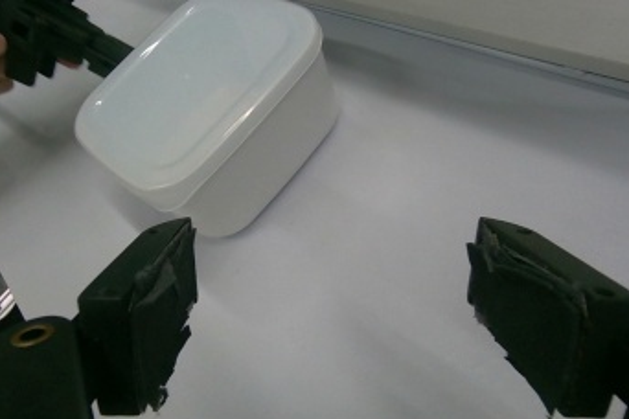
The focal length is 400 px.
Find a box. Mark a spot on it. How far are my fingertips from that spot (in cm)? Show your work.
Where the fingertips would meet: at (330, 243), depth ~ 11.2 cm
Box: at (205, 111), depth ~ 18.7 cm
Forward = object depth - fingertip depth = 18.7 - 11.2 = 7.5 cm
Right of the fingertips ~ -5.3 cm
Down from the fingertips ~ -5.8 cm
Total distance = sqrt(forward**2 + right**2 + down**2) = sqrt(7.5**2 + (-5.3)**2 + (-5.8)**2) = 10.9 cm
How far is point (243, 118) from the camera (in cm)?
17.6
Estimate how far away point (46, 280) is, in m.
0.263
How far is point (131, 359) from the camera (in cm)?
6.7
